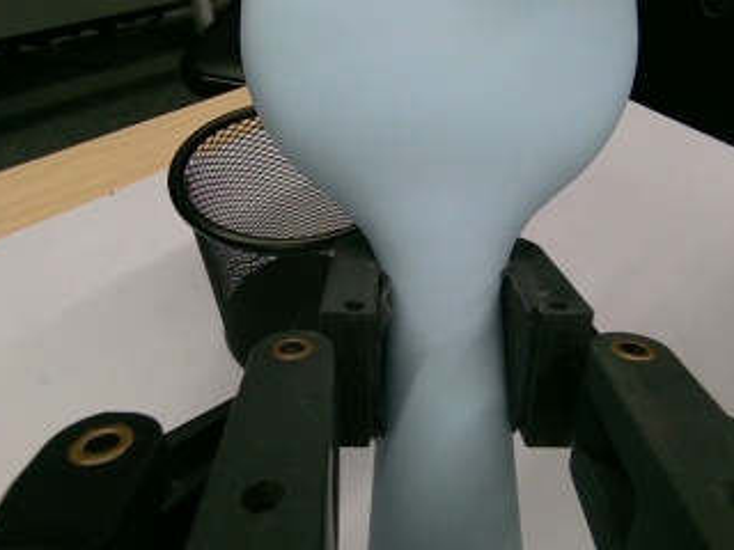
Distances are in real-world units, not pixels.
As the crow flies, the spot at pixel 42,72 to the spot at pixel 113,248 is 180.0 centimeters.
Of the spot at pixel 106,223 and the spot at pixel 700,397, the more remote from the camera is the spot at pixel 106,223.
The estimated depth of the spot at pixel 42,72 from the camera is 170.2 centimeters.
Of the spot at pixel 466,418 and the spot at pixel 599,271, the one in front from the camera's view is the spot at pixel 466,418.
Seen from the camera, the spot at pixel 524,461 lies at a depth of 21.6 centimeters.
The distance from the camera to the spot at pixel 113,248 is 29.7 centimeters.
The direct distance between the spot at pixel 466,418 and the spot at pixel 599,271 works out to 23.9 centimeters.
